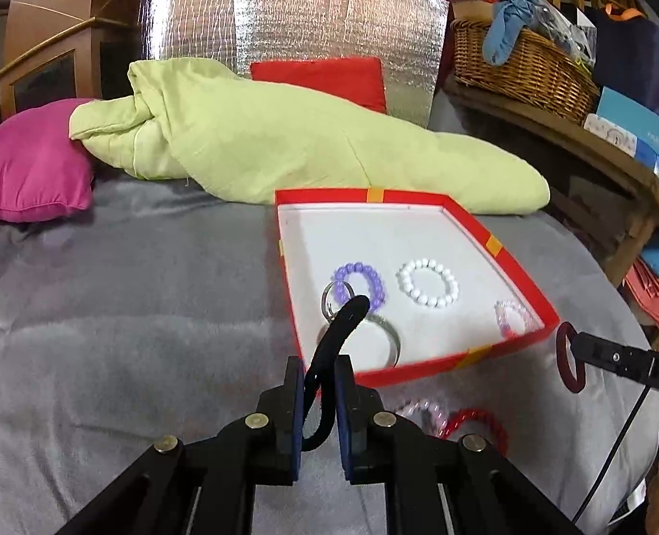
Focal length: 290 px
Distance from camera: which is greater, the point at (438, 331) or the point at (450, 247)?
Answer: point at (450, 247)
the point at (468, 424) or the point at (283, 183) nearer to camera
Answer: point at (468, 424)
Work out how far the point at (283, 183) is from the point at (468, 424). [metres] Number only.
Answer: 0.356
